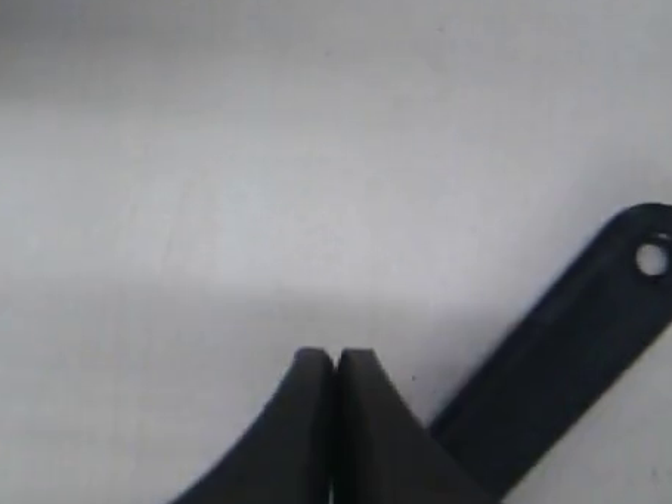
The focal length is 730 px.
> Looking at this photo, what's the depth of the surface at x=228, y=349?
0.174 m
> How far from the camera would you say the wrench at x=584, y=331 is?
0.168 m
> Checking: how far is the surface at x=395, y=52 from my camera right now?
0.182 m
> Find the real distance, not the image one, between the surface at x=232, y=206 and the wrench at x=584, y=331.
0.087 m
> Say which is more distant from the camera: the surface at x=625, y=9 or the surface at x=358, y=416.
the surface at x=625, y=9
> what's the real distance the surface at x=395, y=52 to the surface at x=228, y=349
0.084 m
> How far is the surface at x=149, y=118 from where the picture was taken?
0.179 m
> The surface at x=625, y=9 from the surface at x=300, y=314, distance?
0.112 m
